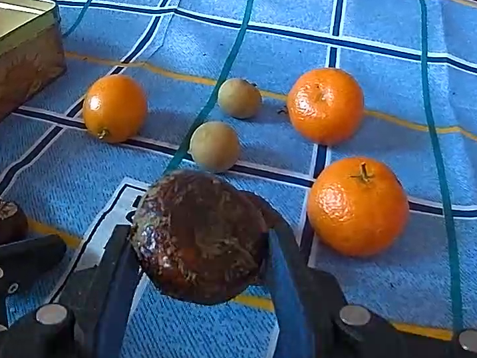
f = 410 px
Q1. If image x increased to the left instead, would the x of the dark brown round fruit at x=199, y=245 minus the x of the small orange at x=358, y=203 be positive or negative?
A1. Positive.

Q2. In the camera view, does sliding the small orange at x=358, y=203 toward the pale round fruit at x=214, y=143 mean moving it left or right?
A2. Left.

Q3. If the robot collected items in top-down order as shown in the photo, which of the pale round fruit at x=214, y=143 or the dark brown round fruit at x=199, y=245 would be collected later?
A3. The dark brown round fruit.

